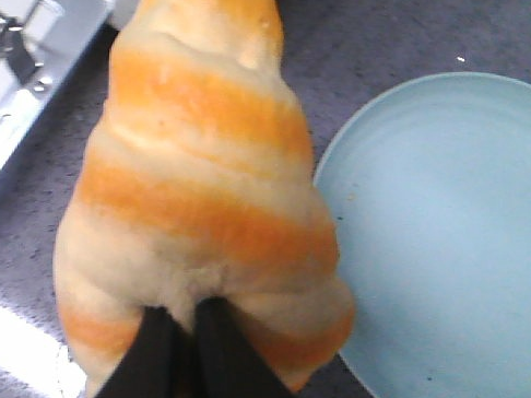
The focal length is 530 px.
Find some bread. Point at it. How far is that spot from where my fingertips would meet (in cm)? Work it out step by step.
Where the fingertips would meet: pixel (191, 341), depth ≈ 11.7 cm
Bread: pixel (197, 205), depth ≈ 11.1 cm
Ahead = object depth - fingertip depth = 11.1 - 11.7 = -0.6 cm
Right of the fingertips ≈ 0.1 cm
Down from the fingertips ≈ -3.0 cm
Straight-line distance = √(ahead² + right² + down²) = √((-0.6)² + 0.1² + (-3.0)²) = 3.1 cm
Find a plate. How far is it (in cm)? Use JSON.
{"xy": [425, 177], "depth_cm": 32.0}
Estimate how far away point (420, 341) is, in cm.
30.3
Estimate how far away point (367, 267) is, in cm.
30.8
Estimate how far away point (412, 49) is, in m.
0.34
